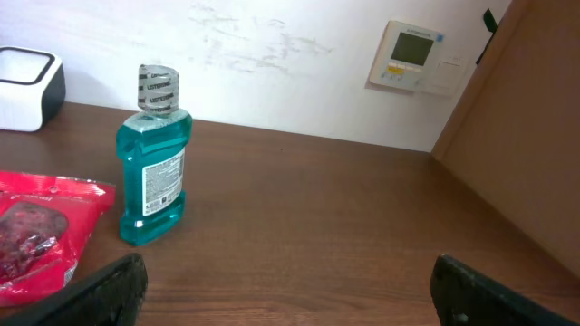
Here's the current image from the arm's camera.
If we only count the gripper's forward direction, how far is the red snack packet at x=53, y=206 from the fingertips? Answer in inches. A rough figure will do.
6 inches

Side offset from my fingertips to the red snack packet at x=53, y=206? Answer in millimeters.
Left by 216 millimeters

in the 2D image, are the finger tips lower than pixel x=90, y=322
No

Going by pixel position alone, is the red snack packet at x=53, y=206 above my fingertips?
Yes

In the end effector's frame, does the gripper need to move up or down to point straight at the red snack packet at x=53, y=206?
Down

